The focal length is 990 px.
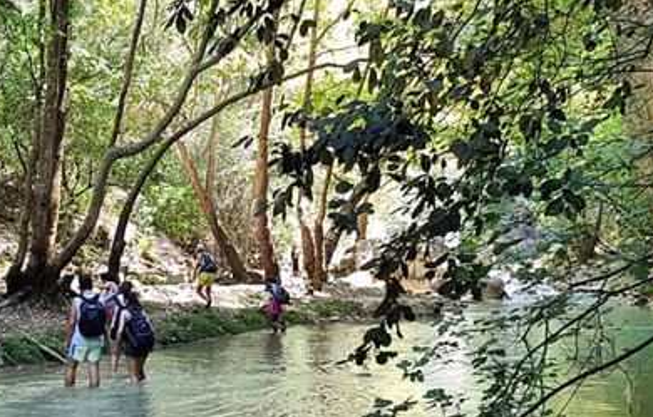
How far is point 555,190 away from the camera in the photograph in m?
4.13

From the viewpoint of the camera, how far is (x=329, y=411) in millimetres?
12885

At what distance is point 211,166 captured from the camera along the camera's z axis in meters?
31.5

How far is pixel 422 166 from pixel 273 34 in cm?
110

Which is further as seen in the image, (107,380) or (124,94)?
(124,94)

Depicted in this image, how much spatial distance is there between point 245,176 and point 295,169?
109 feet

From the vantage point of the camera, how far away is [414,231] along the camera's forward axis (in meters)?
4.21

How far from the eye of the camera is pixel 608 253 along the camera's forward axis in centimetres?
608

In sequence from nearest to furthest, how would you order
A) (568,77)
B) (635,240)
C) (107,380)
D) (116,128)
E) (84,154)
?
(568,77), (635,240), (107,380), (116,128), (84,154)

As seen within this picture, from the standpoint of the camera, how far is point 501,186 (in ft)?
13.5

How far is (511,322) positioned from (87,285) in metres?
8.50

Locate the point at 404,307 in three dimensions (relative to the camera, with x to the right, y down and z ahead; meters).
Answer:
(0.33, 0.43, 4.44)

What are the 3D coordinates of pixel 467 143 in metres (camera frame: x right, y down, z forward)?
(0.54, -0.25, 3.98)

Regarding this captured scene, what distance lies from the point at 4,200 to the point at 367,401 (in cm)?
2231

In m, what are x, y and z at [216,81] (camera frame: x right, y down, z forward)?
(-3.15, -3.65, 28.27)

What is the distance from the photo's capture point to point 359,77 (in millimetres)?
4345

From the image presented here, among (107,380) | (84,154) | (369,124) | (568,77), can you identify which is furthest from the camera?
(84,154)

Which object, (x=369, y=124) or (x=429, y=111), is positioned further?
(x=429, y=111)

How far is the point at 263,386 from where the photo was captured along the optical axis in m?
15.1

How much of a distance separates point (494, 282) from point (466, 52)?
2856cm

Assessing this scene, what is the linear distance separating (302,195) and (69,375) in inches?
425

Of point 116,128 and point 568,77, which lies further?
point 116,128

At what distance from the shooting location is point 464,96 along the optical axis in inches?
164
